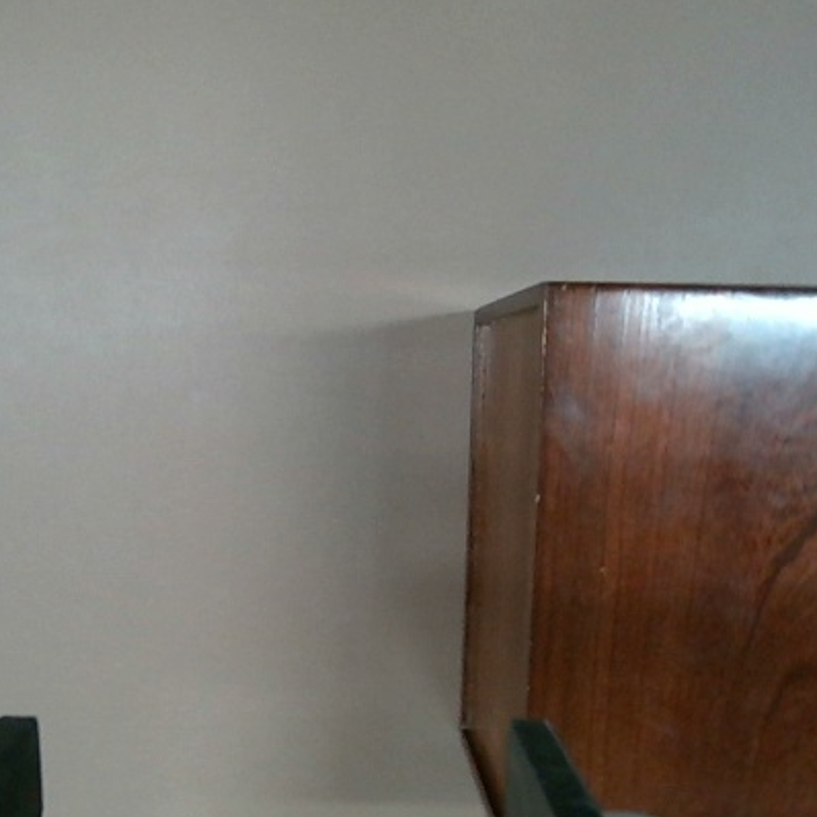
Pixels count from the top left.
**Relative to my fingertips, how far to the side is the block?**
The off-center distance of the block from the gripper centerline is 222 millimeters to the right.

**Tell me the along-axis distance from the gripper's tips to the block.**
Along the tool axis, the block sits beyond the tool tip by 260 millimeters.

